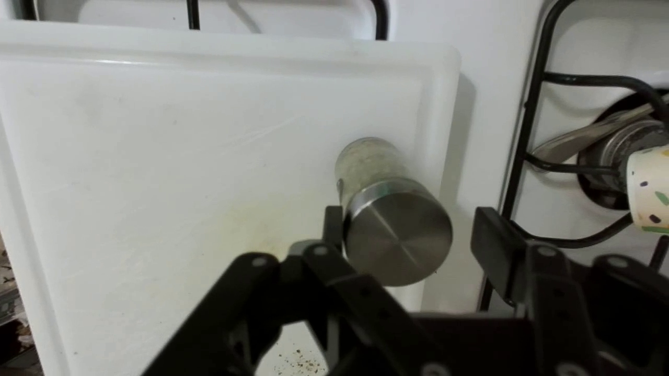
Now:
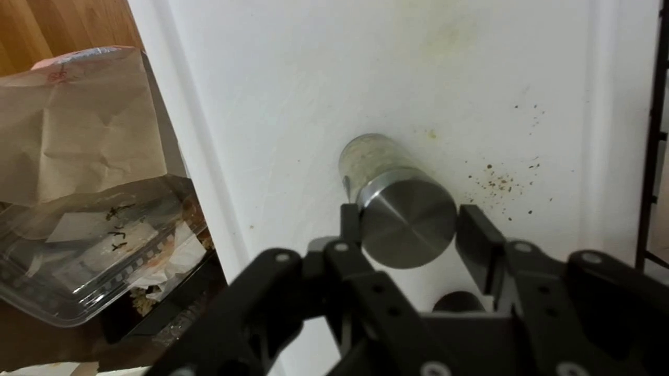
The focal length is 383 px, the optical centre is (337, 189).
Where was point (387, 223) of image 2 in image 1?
moved
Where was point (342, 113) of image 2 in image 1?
[167, 287]
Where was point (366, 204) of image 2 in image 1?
moved
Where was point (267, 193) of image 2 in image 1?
[93, 331]
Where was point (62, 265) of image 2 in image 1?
out of view
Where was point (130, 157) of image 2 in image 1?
hidden
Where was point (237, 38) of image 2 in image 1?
[76, 213]
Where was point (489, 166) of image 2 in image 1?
[299, 350]
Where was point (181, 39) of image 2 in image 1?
[26, 203]
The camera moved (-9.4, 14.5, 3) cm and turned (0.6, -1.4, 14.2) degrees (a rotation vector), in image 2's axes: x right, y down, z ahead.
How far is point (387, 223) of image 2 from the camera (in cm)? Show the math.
Same point in image 1: it moved, so can't triangulate
Depth by eye ≈ 16.5 cm
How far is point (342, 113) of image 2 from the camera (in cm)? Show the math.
Same point in image 1: (167, 287)
Lens distortion: small
With the camera's turn undone = (167, 287) rotated by (-0.6, 1.4, -14.2) degrees = (207, 328)
Disparity in y = 328 - 113 = 215 px
Pixels from centre = 328 - 189 = 139 px
Depth = (focal length * move down - pixels from centre * move ahead) / disparity = (383 * 14.5 - 139 * 3) / 215 = (5553.5 - 417) / 215 = 5136.5 / 215 = 23.9 cm
